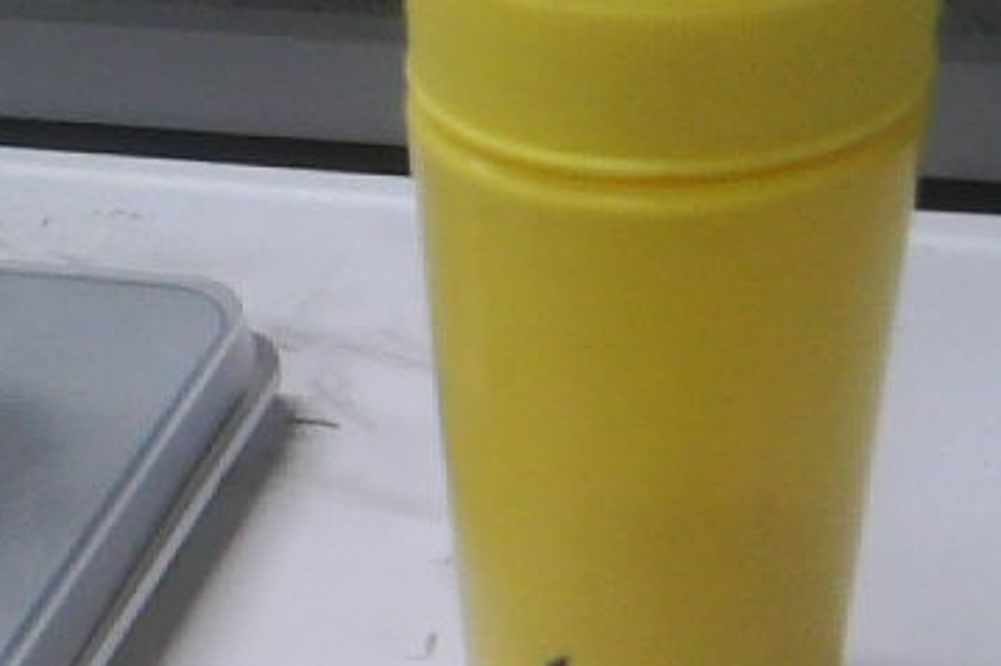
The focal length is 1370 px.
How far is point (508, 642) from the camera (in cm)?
20.7
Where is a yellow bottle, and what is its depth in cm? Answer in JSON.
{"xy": [673, 9], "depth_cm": 13.8}
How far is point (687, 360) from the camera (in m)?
0.16
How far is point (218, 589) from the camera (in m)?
0.31
